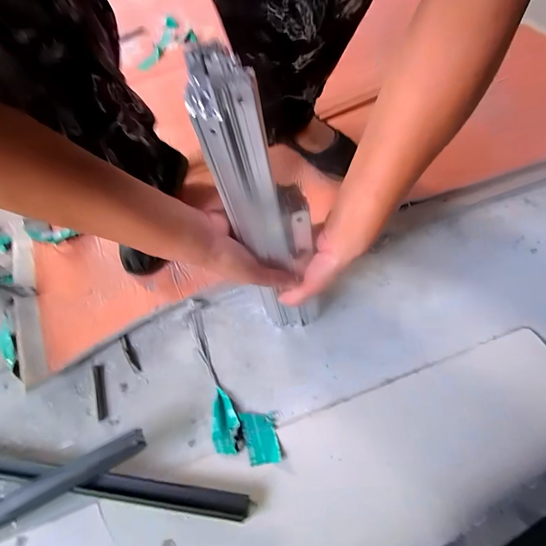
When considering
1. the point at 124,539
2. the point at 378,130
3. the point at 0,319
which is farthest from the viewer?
the point at 0,319

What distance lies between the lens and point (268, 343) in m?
0.476

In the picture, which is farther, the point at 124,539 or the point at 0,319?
the point at 0,319

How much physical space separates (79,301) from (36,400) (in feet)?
0.507

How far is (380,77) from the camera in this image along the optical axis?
0.736m

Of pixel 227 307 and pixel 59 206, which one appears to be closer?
pixel 59 206

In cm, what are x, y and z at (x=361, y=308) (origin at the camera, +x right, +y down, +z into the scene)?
(13.8, 5.5, 48.5)

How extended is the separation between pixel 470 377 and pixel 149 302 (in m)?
0.483

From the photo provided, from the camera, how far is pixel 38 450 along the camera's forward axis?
428 millimetres

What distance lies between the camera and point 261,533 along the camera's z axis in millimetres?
358

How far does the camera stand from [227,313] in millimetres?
503

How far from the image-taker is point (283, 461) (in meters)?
0.390

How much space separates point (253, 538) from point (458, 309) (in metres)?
0.414

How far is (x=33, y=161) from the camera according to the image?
0.227 m

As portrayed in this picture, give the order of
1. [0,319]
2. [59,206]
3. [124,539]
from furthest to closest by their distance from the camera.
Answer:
[0,319] → [124,539] → [59,206]

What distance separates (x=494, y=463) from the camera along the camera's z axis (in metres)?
0.349

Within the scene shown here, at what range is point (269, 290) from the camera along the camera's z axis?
50.7cm

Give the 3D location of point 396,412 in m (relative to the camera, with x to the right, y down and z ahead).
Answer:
(0.160, 0.182, 0.404)

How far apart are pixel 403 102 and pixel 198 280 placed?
1.264 ft

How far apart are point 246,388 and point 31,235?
1.597 ft

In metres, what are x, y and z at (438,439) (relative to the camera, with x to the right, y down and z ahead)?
(0.200, 0.203, 0.376)

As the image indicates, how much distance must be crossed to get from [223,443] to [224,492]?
0.175 ft

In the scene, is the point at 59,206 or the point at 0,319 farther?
the point at 0,319
